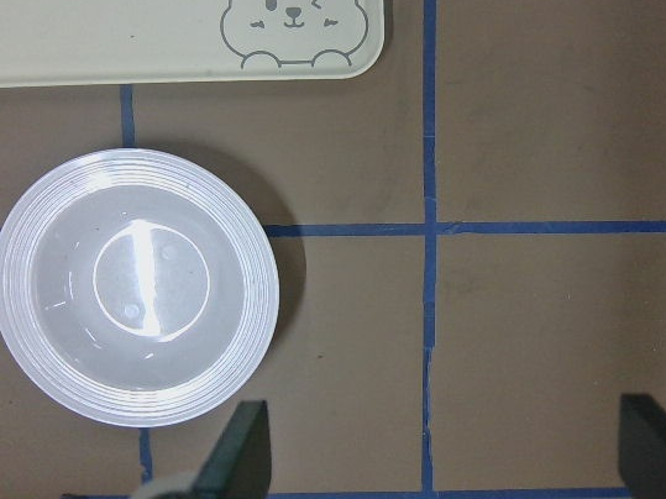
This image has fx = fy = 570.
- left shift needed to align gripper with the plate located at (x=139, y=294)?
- yep
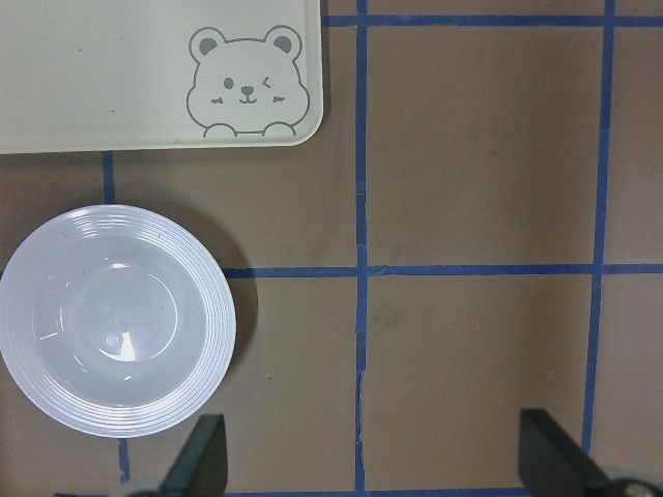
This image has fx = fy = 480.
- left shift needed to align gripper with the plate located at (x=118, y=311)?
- yep
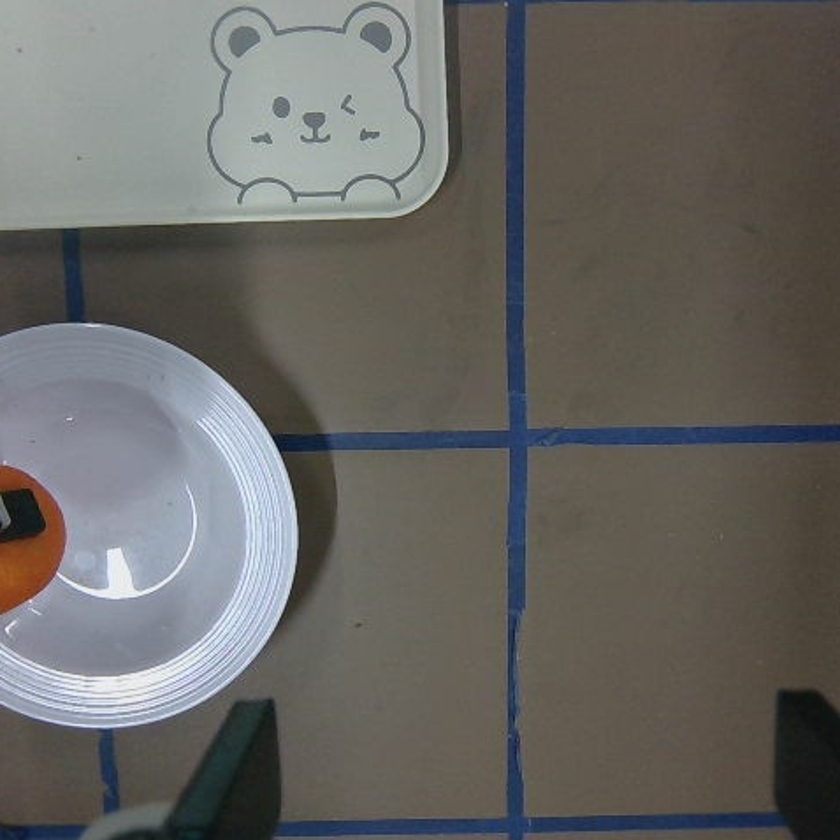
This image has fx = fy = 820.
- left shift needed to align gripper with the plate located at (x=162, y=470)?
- yep
